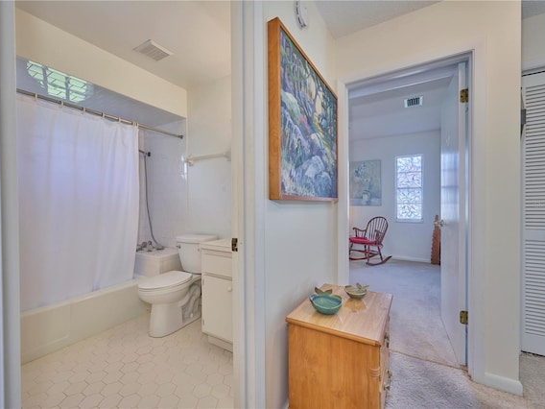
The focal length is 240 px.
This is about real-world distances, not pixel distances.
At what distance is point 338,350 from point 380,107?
10.5 ft

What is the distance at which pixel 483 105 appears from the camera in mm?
1501

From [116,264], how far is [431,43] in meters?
3.01

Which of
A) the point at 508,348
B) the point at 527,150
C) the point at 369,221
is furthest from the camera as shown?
the point at 369,221

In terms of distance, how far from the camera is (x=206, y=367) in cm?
160

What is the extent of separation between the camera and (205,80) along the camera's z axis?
2.42m

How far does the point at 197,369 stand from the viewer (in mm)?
1577

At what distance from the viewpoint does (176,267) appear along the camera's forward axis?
2538 millimetres

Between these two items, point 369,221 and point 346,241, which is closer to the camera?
point 346,241

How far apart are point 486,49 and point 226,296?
221 centimetres

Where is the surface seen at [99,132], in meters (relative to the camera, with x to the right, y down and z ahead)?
(-1.55, -0.64, 2.11)

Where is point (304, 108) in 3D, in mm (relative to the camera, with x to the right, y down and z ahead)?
(173, -534, 1364)

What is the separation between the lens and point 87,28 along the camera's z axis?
1.68 metres

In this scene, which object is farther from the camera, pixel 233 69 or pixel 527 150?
pixel 527 150

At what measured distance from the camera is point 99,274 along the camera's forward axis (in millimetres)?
2088

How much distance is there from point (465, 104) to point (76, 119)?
2.89m

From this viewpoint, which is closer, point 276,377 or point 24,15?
point 276,377

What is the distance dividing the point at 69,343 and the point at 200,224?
1.36 meters

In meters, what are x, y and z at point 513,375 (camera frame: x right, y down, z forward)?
(1.35, 0.97, 1.44)

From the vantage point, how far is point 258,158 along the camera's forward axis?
1.08 m

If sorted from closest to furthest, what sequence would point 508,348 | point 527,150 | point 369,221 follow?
point 508,348, point 527,150, point 369,221

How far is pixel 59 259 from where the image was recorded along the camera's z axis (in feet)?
6.07

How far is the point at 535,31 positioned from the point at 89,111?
3.43m
